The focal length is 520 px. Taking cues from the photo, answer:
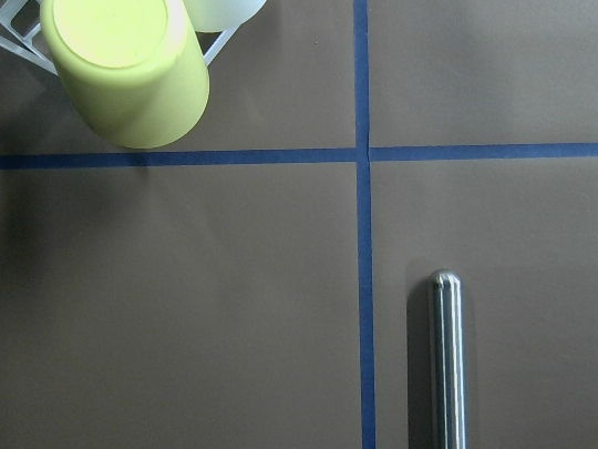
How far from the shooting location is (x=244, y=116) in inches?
14.24

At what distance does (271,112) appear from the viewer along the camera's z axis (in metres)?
0.361

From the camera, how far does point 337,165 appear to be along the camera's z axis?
36.0 centimetres

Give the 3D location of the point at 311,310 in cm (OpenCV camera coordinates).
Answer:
(0.9, 6.1, 36.1)

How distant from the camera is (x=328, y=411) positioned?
1.181ft

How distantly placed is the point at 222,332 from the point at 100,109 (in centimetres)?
18.3

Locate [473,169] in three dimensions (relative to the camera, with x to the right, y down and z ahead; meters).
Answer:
(0.122, -0.039, 0.357)

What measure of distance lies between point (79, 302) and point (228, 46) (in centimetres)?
20.7

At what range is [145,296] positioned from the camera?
36.4 cm

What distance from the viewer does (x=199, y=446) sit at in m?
0.363

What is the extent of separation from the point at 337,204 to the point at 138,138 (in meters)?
0.145

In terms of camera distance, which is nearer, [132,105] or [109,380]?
[132,105]

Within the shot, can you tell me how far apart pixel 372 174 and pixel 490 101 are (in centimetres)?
9.6

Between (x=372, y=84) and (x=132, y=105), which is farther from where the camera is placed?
(x=372, y=84)

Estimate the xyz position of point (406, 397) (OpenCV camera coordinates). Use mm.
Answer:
(76, 122, 358)

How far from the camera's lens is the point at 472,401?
1.171 ft

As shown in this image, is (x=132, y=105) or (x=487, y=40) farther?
(x=487, y=40)

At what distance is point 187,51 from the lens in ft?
0.745

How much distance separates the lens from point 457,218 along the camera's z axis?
357 mm

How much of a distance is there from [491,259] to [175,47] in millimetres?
253

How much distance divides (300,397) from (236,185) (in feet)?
0.509
